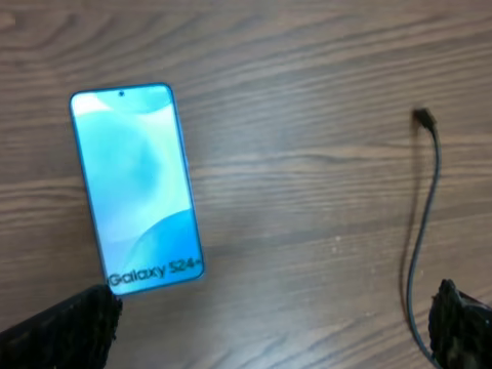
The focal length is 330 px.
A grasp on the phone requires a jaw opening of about 7.6 cm.
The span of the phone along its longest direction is 15.9 cm.
